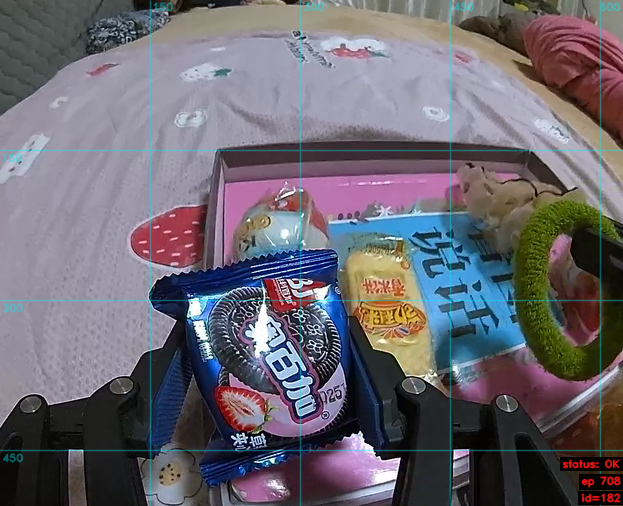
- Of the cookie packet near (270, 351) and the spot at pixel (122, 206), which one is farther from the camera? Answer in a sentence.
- The spot at pixel (122, 206) sits farther back.
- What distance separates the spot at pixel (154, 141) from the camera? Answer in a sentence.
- It's about 267 millimeters away.
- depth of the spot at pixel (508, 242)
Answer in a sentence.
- I'd estimate 195 millimeters.
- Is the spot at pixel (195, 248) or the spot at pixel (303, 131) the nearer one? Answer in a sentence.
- The spot at pixel (195, 248) is the nearer one.
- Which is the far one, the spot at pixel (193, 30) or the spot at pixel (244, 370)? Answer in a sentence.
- The spot at pixel (193, 30) is the farther one.
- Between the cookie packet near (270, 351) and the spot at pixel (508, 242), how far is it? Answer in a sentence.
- My estimate is 183 millimeters.
